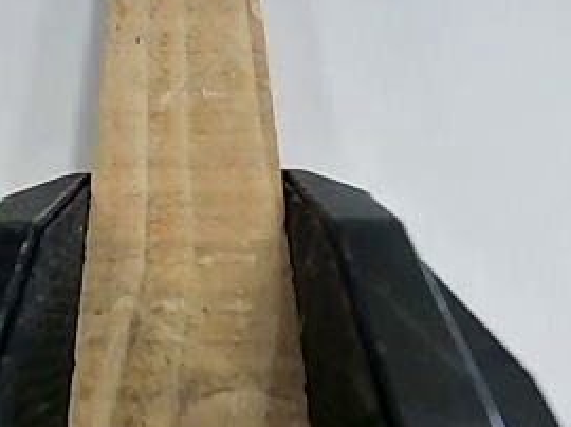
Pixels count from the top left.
- Which is at a greater distance from the camera, pixel <149, 375> or the thin crossbar seen at <182, 30>?
= thin crossbar seen at <182, 30>
- As seen in the photo, which lies farther from the camera: pixel <341, 318> or pixel <115, 138>?
= pixel <115, 138>
- Camera-wise, pixel <451, 66> or pixel <180, 180>, which is closer?
= pixel <180, 180>
- Pixel <180, 180> and the thin crossbar seen at <182, 30>: distance in centimetres? Number only.
= 3.1
- Depth reading at pixel <436, 178> in centimetres? Number only.
= 11.2
